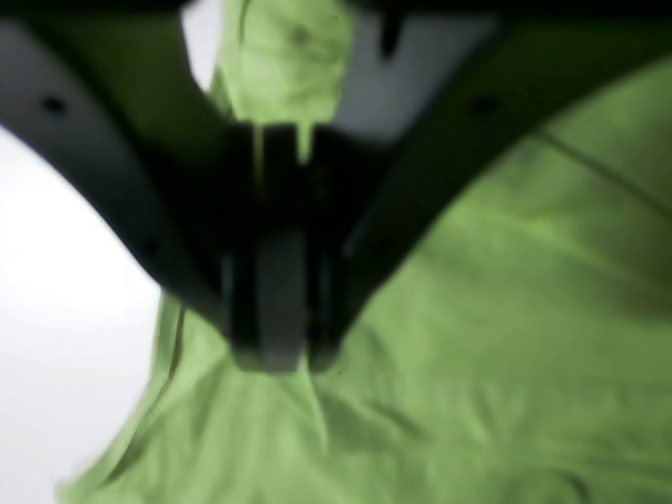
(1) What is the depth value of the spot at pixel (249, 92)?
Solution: From the lens, the spot at pixel (249, 92) is about 19.4 centimetres away.
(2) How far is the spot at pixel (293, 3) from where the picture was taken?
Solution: The depth of the spot at pixel (293, 3) is 18.7 centimetres.
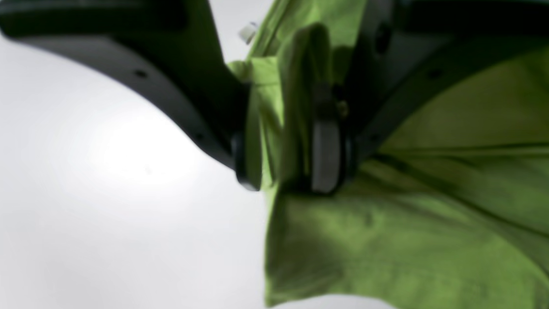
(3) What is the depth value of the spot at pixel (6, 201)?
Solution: From the lens, the spot at pixel (6, 201) is about 20.2 centimetres away.
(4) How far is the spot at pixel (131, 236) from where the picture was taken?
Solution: The depth of the spot at pixel (131, 236) is 17.9 centimetres.
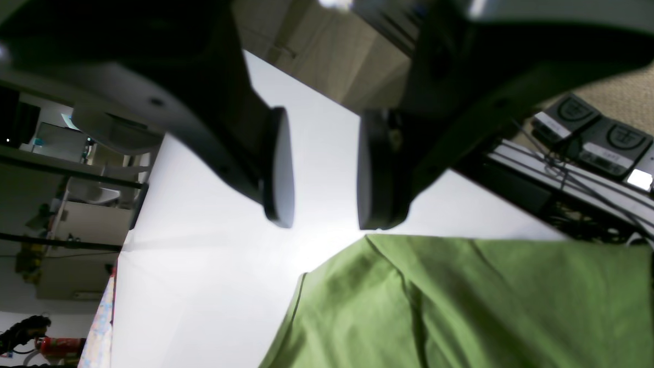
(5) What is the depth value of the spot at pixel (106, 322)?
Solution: From the lens, the spot at pixel (106, 322) is about 86.3 centimetres away.
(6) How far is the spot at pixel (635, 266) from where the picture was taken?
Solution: The depth of the spot at pixel (635, 266) is 11.0 centimetres.
